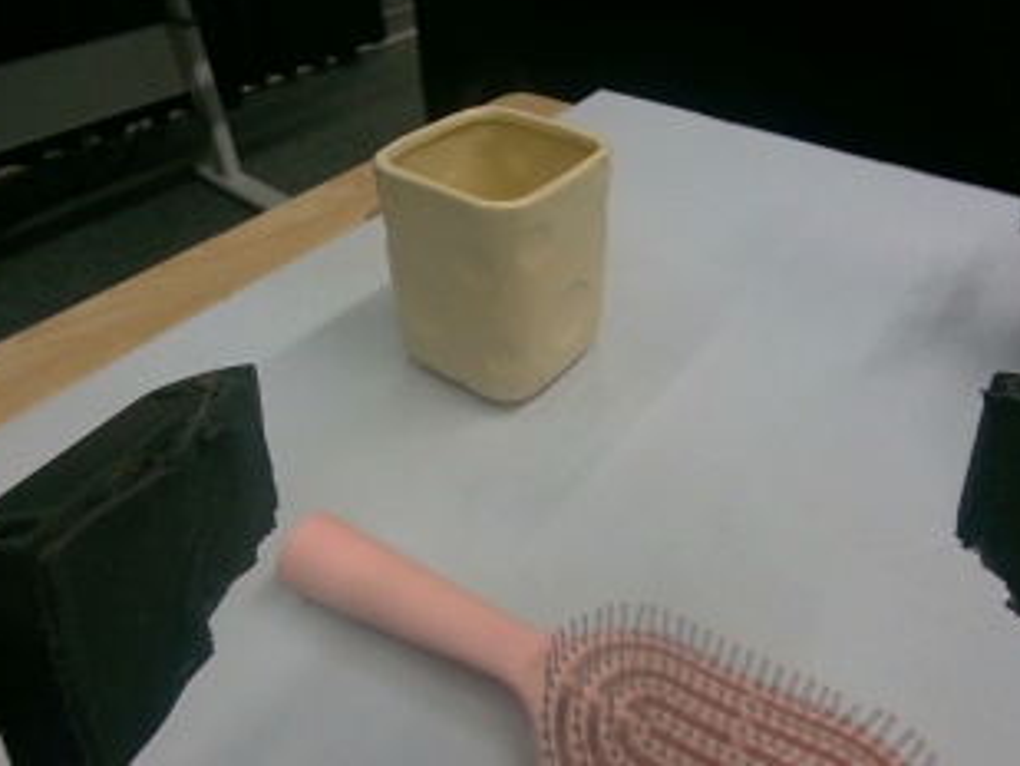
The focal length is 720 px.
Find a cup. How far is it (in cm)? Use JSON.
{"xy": [496, 249], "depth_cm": 28.1}
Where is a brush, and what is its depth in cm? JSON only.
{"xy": [576, 658], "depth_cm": 23.1}
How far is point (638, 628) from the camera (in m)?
0.257
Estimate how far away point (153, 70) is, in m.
1.587
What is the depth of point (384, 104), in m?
2.283
